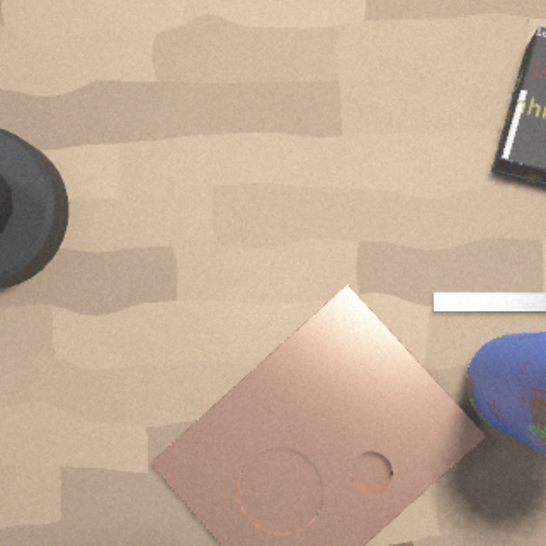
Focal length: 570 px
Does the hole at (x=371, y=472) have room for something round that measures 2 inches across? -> No
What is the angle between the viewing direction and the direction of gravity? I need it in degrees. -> 10
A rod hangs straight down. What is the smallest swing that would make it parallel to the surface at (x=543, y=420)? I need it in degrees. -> 0
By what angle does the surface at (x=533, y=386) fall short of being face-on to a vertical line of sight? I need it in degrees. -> 90
